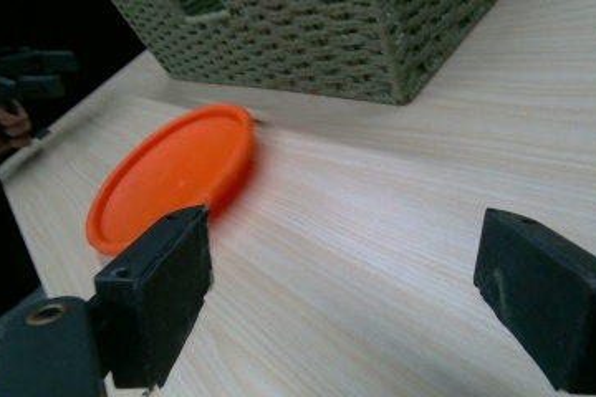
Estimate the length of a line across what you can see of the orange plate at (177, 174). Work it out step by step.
Real size ≈ 14.8 cm
Edges: (86, 226), (252, 131)
Size in the image = √((252 - 86)² + (226 - 131)²) = 191 px
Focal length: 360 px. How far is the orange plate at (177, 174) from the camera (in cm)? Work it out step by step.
Depth = focal length × real size / size in the image = 360 × 14.8 / 191 = 27.9 cm
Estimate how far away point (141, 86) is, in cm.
53.3
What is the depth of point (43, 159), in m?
0.508
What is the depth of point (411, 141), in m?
0.211
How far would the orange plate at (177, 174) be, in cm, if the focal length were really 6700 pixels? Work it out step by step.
Depth = focal length × real size / size in the image = 6700 × 14.8 / 191 = 519.2 cm
